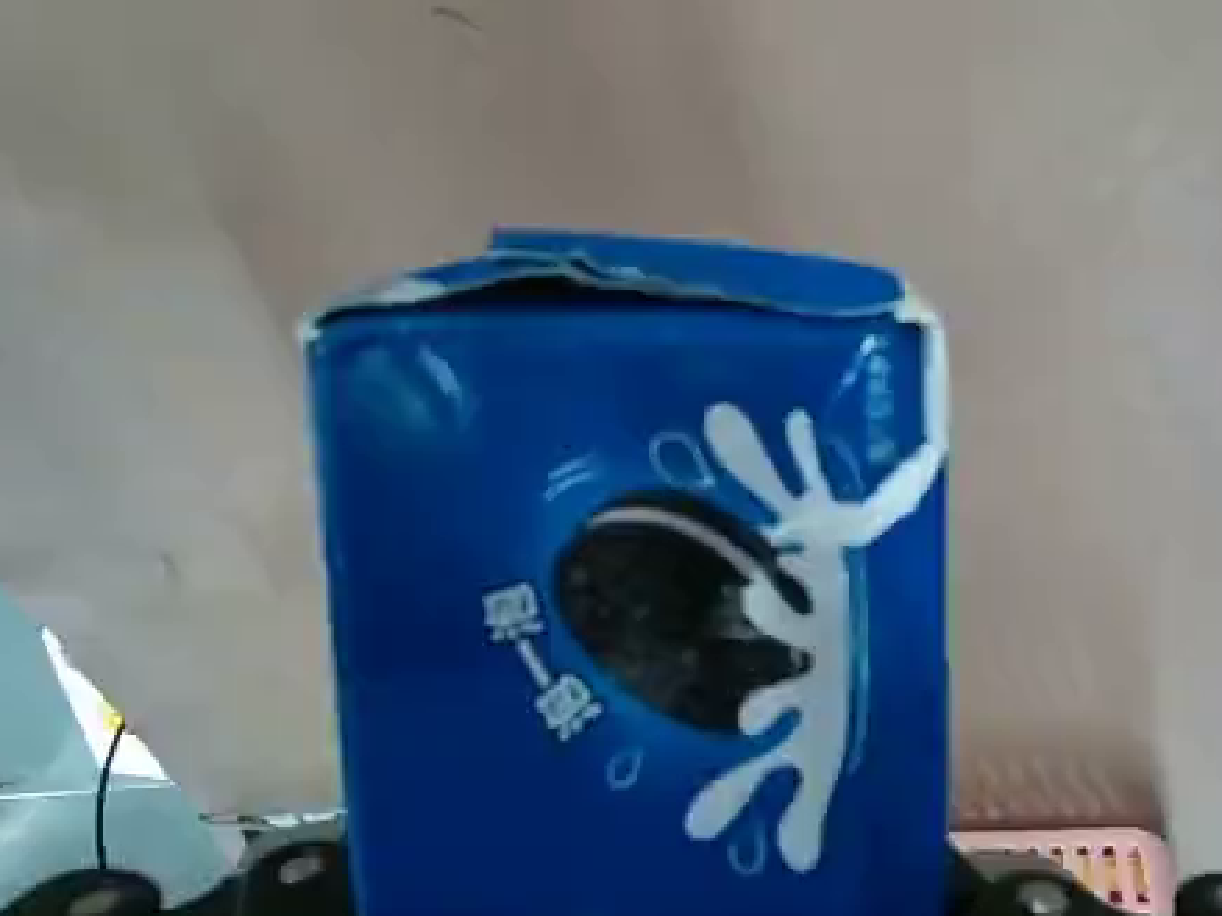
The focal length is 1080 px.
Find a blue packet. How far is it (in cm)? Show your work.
Pixel: (633, 471)
Edges: (335, 650), (945, 650)
Size in pixels = 945 − 335 = 610 px
Actual size ≈ 4.8 cm
Distance from the camera = focal length × actual size / size in pixels = 1080 × 4.8 / 610 = 8.5 cm
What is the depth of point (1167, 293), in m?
0.511
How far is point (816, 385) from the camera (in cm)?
8.2
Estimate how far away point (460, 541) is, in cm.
8.4
